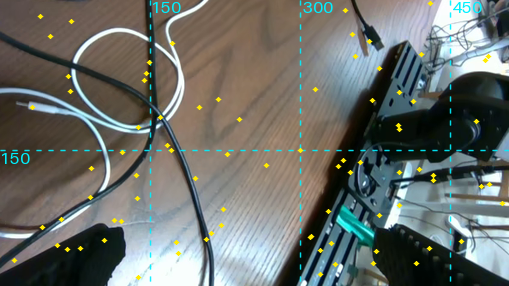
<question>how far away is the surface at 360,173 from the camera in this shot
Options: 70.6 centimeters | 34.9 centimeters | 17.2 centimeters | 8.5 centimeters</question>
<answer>34.9 centimeters</answer>
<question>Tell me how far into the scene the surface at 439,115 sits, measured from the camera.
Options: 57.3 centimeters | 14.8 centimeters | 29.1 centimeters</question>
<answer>29.1 centimeters</answer>
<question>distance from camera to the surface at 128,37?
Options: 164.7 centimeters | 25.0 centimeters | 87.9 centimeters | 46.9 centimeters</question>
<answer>25.0 centimeters</answer>
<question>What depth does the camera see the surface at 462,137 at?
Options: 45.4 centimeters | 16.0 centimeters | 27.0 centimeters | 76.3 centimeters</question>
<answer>27.0 centimeters</answer>
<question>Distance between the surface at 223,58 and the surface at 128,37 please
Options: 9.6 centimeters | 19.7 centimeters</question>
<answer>9.6 centimeters</answer>
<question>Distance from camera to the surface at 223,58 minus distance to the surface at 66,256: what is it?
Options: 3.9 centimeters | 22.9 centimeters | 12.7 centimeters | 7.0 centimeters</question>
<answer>22.9 centimeters</answer>
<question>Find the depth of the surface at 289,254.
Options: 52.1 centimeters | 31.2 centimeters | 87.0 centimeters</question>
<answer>31.2 centimeters</answer>
